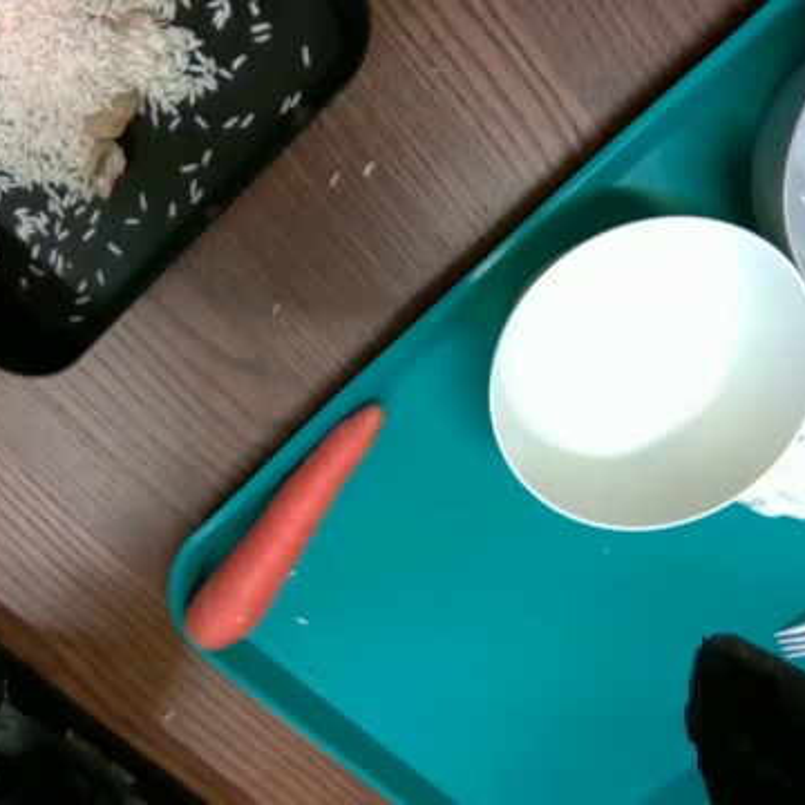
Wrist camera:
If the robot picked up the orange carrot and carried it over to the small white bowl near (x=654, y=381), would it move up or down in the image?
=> up
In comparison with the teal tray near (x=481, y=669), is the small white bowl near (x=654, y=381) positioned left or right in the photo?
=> right
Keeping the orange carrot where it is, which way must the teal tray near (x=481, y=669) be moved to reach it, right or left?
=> left
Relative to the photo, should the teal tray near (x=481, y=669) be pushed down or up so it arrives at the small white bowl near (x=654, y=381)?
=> up
